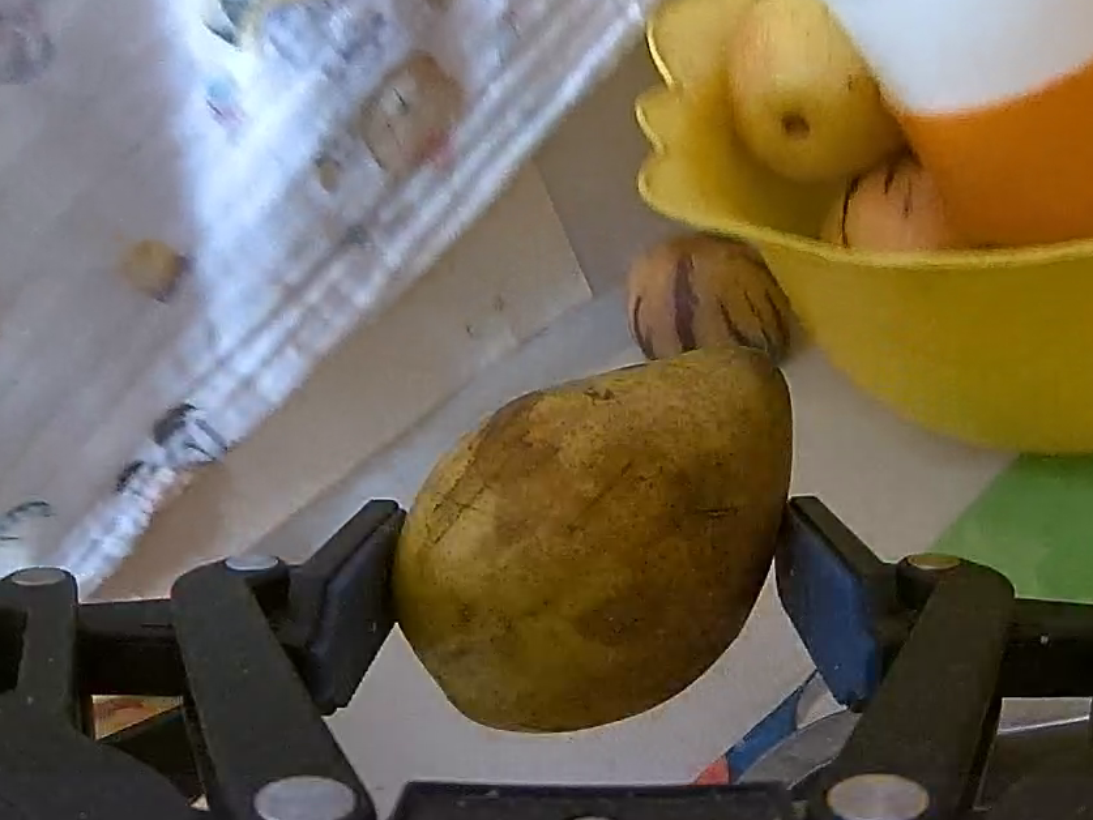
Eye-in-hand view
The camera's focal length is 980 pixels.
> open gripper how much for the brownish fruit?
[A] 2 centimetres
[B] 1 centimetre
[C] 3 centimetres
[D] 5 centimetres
D
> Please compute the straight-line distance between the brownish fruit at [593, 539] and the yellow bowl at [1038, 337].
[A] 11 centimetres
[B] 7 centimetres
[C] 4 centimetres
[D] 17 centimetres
A
